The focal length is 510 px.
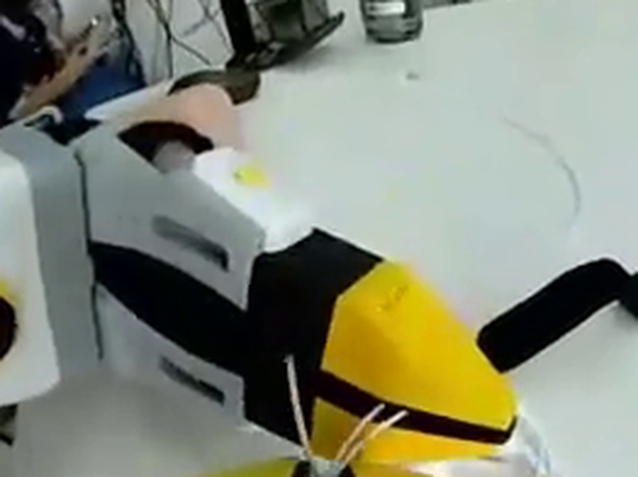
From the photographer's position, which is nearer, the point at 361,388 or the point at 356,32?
the point at 361,388

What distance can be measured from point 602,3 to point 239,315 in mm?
771

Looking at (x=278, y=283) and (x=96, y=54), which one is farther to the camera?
(x=96, y=54)

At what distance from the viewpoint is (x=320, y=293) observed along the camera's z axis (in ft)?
0.34

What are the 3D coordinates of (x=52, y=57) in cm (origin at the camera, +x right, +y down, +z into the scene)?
(-88.3, -60.1, 146.7)

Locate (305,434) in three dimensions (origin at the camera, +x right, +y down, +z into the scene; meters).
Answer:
(-0.003, 0.048, 0.120)

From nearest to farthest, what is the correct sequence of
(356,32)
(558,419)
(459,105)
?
(558,419)
(459,105)
(356,32)

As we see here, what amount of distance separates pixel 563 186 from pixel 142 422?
0.825 ft

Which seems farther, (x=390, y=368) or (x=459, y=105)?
(x=459, y=105)

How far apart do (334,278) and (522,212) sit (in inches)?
7.36

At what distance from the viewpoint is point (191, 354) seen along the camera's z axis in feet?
0.43

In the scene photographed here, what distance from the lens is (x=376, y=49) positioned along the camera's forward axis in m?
0.55

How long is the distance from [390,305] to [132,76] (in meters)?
1.80

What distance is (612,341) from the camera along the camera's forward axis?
7.07 inches

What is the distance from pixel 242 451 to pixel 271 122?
0.990ft

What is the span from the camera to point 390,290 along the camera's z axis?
0.349 ft

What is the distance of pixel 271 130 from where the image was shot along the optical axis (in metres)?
0.41

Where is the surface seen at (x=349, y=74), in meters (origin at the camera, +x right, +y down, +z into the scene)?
(0.030, -0.163, 0.491)

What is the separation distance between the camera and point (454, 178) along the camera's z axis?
0.30 metres

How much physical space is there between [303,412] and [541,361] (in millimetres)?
110

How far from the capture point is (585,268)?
0.17m

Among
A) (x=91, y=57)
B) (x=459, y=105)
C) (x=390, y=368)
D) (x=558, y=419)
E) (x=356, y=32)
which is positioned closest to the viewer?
(x=390, y=368)

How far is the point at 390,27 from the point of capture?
0.55m
